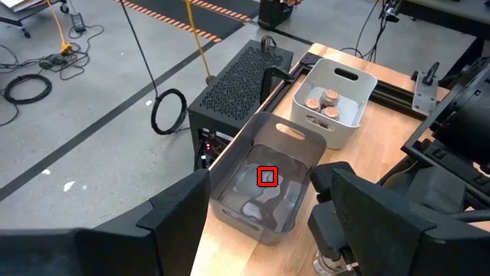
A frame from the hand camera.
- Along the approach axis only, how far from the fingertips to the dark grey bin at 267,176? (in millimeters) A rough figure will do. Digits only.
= 315
